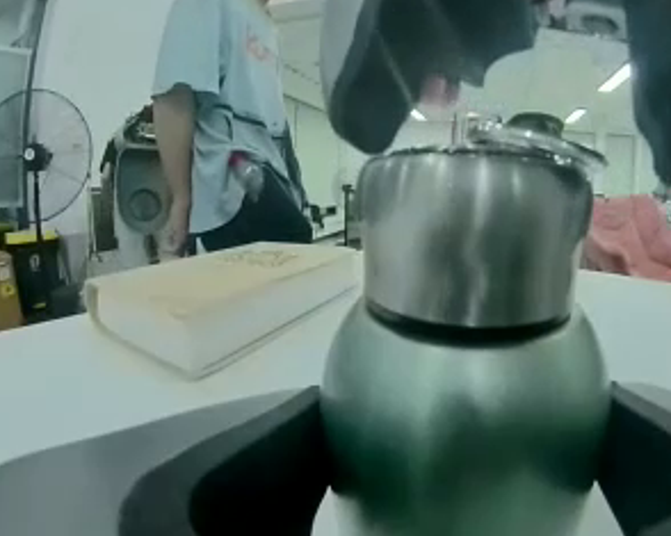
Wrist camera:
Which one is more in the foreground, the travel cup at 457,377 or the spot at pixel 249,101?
the travel cup at 457,377
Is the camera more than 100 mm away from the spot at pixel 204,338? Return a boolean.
true
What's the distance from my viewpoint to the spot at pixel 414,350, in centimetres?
7.1 cm
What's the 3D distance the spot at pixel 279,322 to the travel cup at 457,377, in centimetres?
23.9 cm
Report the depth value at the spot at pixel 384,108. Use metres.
0.088 m
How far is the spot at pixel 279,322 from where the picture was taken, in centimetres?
29.3 cm
